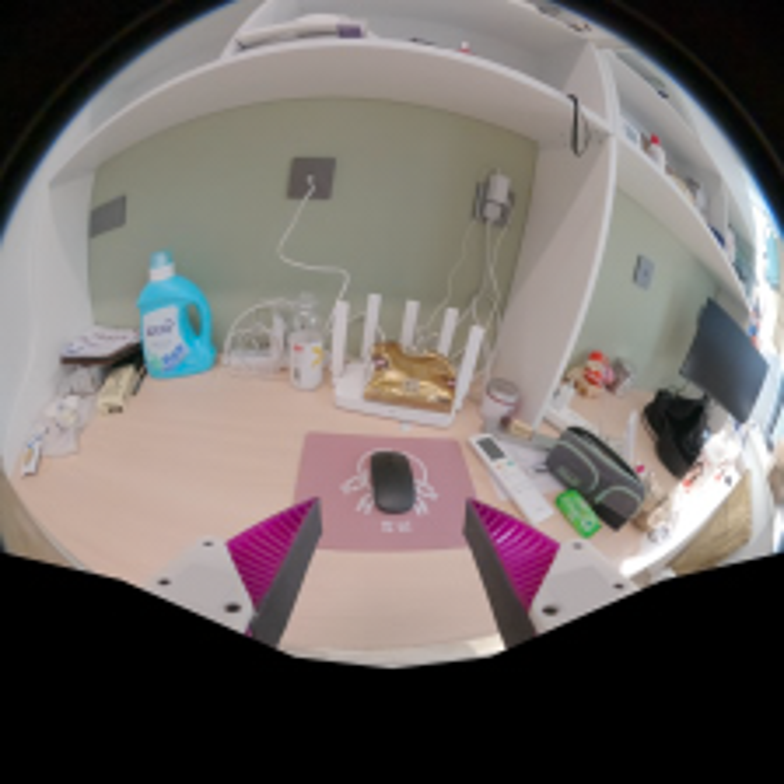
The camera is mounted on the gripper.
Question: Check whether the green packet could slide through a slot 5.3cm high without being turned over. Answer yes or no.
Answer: Yes.

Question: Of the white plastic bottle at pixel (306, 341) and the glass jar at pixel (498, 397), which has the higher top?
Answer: The white plastic bottle.

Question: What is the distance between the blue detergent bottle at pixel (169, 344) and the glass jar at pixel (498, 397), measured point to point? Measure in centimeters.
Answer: 67.4cm.

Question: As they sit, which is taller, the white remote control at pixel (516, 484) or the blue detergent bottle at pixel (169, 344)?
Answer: The blue detergent bottle.

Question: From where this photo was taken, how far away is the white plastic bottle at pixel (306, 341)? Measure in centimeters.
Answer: 53.3cm.

